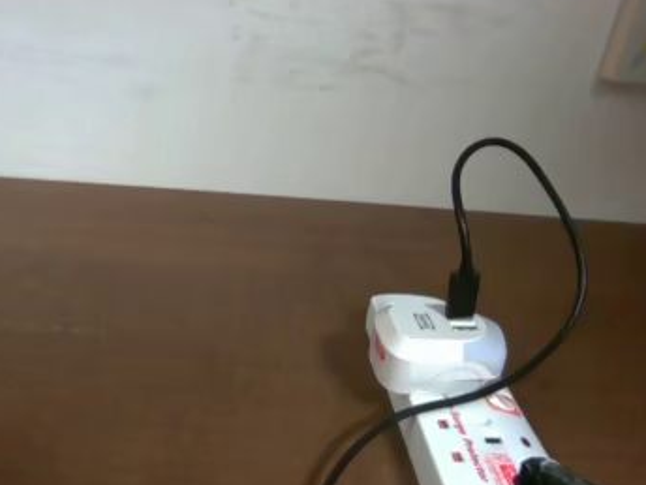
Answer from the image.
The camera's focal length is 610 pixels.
The z-distance from the camera to the spot at pixel (599, 331) is 48 centimeters.
Subtracting the depth of the spot at pixel (252, 386) from that of the spot at pixel (15, 264) gives 8 centimeters.
The distance from the spot at pixel (603, 423) to the spot at pixel (252, 386) is 21 centimeters.
The spot at pixel (599, 331) and the spot at pixel (611, 435) sit about 12 centimeters from each other.
By my estimate, the spot at pixel (626, 484) is 35 centimeters from the camera.
Relative to the camera, the spot at pixel (603, 423) sits at a depth of 39 centimeters.
